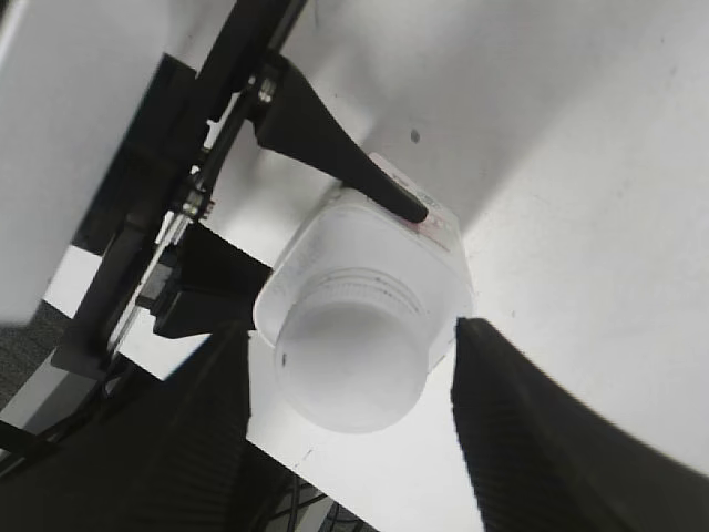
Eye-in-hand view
- is the point at <356, 456> nearer to camera compared to the point at <527, 288>
- Nope
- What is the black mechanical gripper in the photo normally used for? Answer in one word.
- Grasping
- How far from the camera would you say the cap at <351, 371> is in centimeters?
- 13.2 cm
- Out of the bottle at <381, 249> and the point at <579, 413>, which is closer in?
- The point at <579, 413>
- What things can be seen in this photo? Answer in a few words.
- A capped white bottle, black gripper fingers, a white surface and some cables.
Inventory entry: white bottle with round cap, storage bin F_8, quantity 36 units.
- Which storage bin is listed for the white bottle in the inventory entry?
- The white bottle is listed in storage bin F_8.
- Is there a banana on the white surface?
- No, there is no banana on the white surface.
